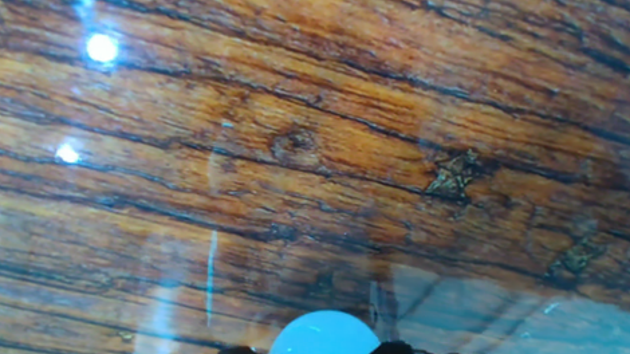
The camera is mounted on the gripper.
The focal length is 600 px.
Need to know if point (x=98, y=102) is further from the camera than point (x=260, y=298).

No.

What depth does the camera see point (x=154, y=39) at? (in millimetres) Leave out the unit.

176

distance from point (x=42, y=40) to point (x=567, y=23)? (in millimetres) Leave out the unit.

153

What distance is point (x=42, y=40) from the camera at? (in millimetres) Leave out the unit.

175

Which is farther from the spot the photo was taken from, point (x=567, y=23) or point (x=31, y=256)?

point (x=31, y=256)

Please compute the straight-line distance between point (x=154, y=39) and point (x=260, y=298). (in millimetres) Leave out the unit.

125

